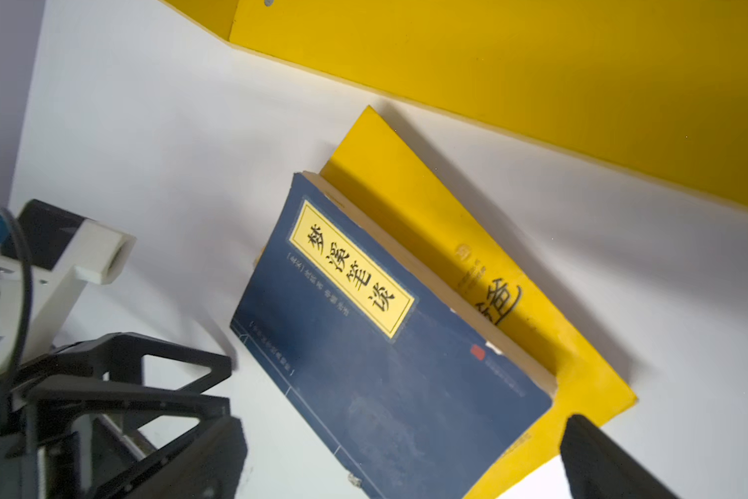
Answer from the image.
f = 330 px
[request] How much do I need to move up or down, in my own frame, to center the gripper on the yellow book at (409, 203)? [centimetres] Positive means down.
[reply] -1.9
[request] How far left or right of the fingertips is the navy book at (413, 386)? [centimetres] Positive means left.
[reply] -0.8
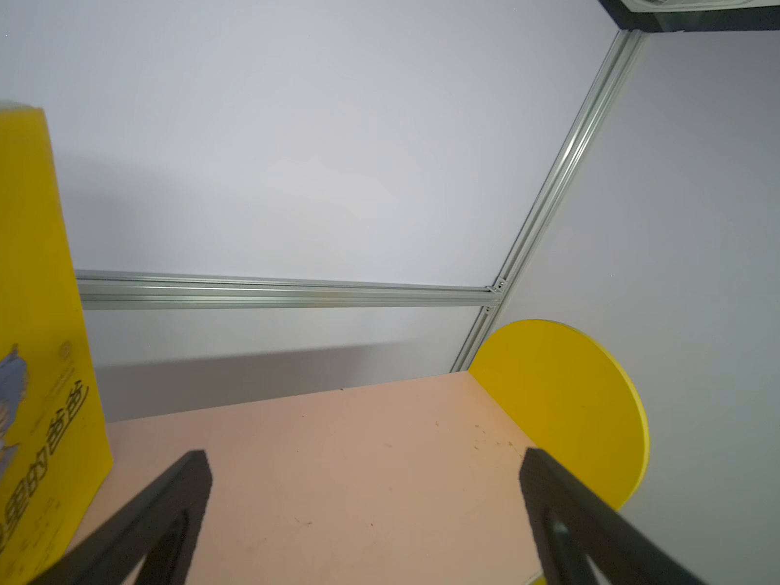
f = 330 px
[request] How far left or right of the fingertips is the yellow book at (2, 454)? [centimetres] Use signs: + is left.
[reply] +14.1
